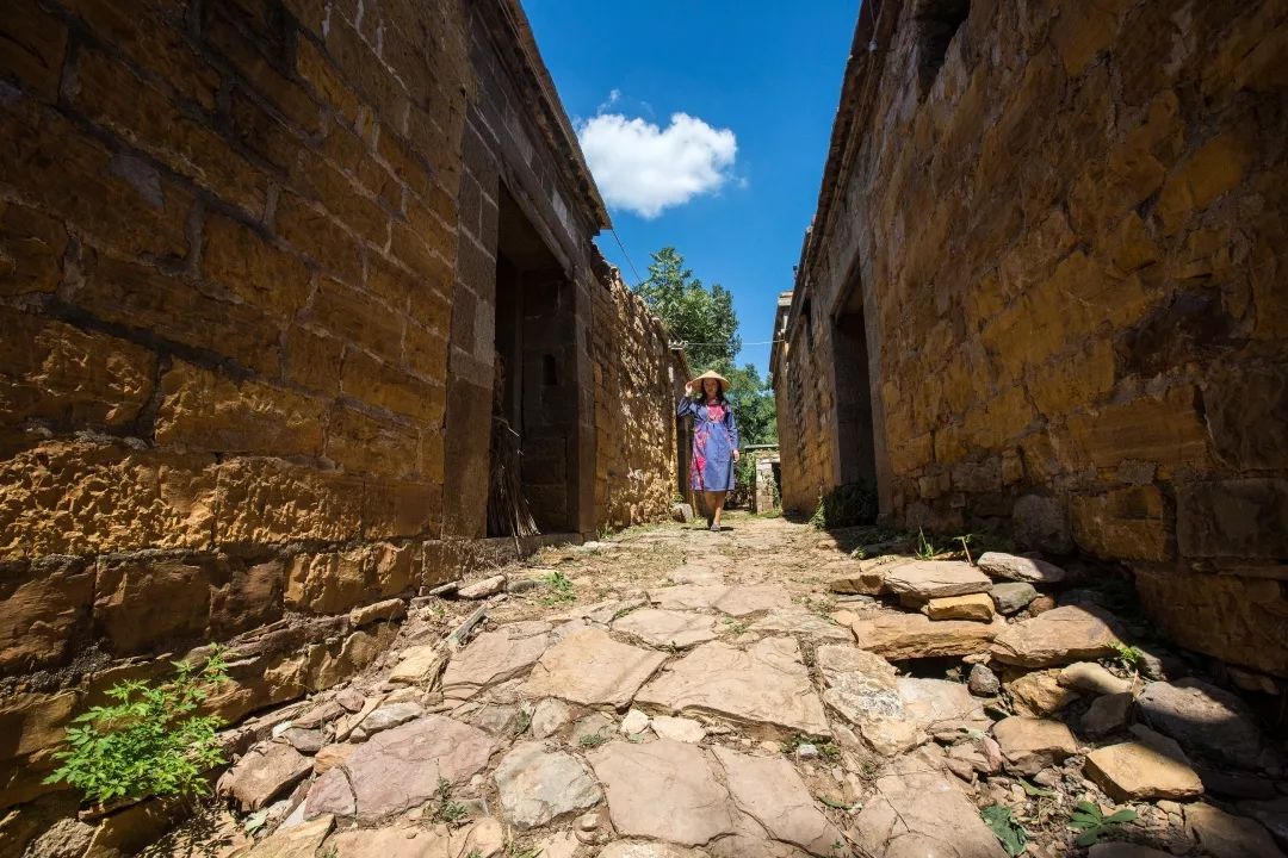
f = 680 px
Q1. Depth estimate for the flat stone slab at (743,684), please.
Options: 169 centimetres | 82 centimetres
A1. 169 centimetres

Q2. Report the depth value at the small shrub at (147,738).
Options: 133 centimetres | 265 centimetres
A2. 133 centimetres

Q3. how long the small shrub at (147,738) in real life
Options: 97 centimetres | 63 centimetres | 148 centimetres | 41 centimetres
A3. 41 centimetres

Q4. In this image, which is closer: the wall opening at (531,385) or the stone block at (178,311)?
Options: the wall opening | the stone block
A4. the stone block

